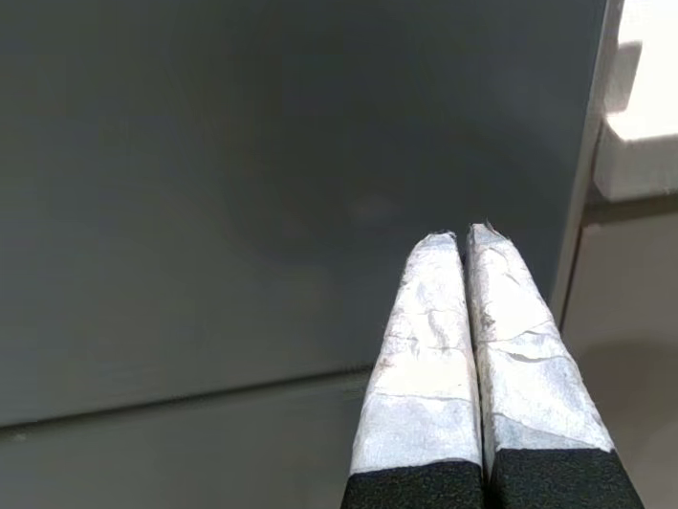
Q: Tell me the distance from the viewpoint to the point at (x=637, y=457). In cm, please. A rough figure will do. Digits only.
A: 59
Q: I'd like to know which is nearer the camera: the point at (x=344, y=19) or the point at (x=258, y=320).
A: point at (x=344, y=19)
Q: what depth is the point at (x=91, y=371) at
In cm, please. A rough figure will do. Digits only.
A: 26
